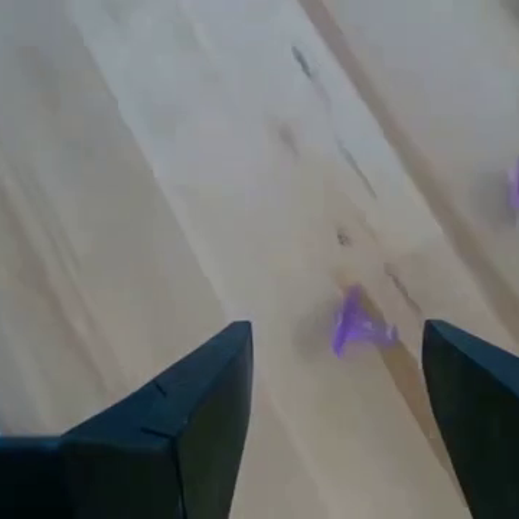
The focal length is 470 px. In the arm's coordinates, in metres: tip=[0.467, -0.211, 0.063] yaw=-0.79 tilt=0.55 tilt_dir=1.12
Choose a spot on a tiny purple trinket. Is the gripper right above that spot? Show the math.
Tiny purple trinket: pixel (359, 329)
Where the gripper would land: (364, 337)
Error right in the image ≈ -0.001 m
Error up in the image ≈ 0.003 m
Image right, in the arm's axes = (cos(yaw), sin(yaw)) = (cos(-0.79), sin(-0.79)) = (0.704, -0.710)
Image up, in the arm's axes = (-sin(yaw), cos(yaw)) = (0.710, 0.704)
Move = error right · image right + error up · image up = -0.001 · (0.704, -0.710) + 0.003 · (0.710, 0.704) = (0.001, 0.003) m
Target = tip + move = (0.467, -0.211) + (0.001, 0.003) = (0.468, -0.208) m
Length of the move = √(0.001² + 0.003²) = 0.003 m
Lined up (within 0.02 m)? 0.003 < 0.02, so yes
